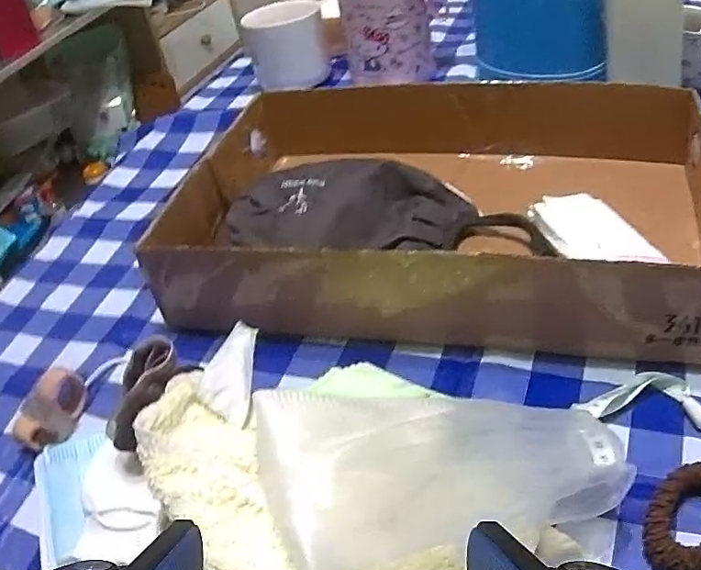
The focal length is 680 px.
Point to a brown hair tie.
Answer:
(693, 521)

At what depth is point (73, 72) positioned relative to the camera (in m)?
1.241

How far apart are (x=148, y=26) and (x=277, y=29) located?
2.302 feet

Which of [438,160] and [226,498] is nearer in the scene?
[226,498]

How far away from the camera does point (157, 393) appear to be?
0.305 metres

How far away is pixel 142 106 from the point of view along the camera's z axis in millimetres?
1327

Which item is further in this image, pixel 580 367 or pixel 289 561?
pixel 580 367

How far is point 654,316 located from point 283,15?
527 mm

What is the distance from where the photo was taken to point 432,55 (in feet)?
2.168

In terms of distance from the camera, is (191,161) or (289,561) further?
(191,161)

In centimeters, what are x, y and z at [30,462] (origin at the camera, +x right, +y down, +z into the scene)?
(-18.7, 9.9, 36.0)

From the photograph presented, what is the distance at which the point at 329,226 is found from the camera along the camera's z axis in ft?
1.414

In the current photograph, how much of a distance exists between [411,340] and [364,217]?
96mm

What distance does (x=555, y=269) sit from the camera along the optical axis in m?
0.317

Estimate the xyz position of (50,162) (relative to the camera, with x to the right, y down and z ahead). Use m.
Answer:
(-0.578, -0.251, 1.231)

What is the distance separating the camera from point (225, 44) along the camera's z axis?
1454 mm

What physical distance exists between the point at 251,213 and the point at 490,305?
18.9 cm

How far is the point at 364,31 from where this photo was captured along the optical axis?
2.048 ft
